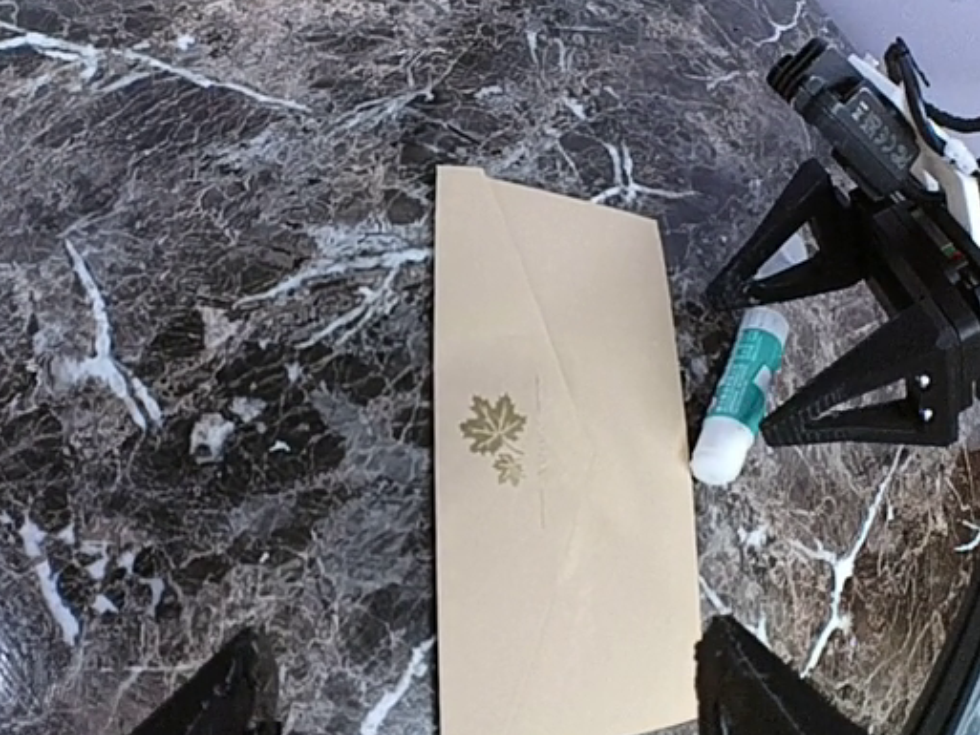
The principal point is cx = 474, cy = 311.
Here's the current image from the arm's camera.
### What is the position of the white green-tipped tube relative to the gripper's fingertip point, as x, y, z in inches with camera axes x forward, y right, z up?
(6.4, 4.2, 0.6)

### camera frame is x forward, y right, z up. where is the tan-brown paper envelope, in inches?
(8.9, 1.3, -2.7)

